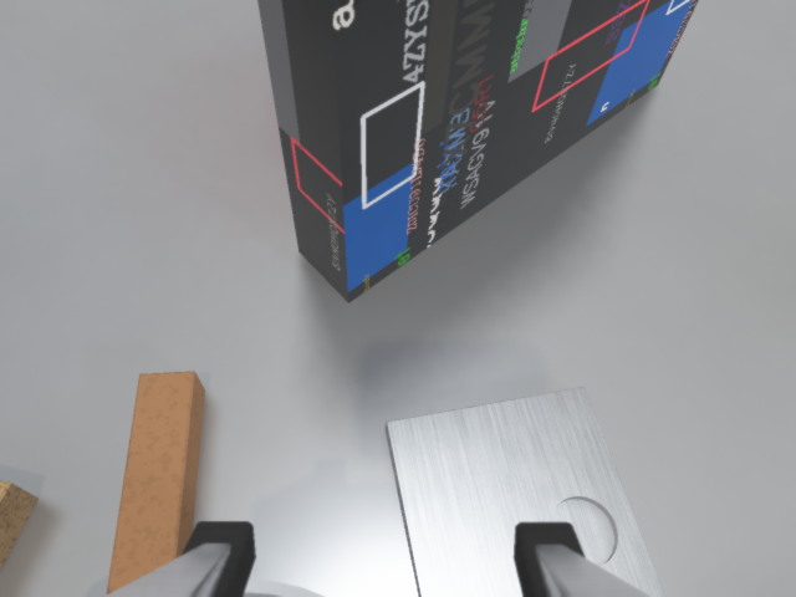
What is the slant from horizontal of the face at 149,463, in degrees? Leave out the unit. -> 0
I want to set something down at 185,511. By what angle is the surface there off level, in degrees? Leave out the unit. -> 89
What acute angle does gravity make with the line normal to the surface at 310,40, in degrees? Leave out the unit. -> 90
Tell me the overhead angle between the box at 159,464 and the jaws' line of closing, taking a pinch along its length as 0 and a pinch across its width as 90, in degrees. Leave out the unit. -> 85
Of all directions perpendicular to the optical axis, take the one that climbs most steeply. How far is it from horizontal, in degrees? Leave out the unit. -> 32
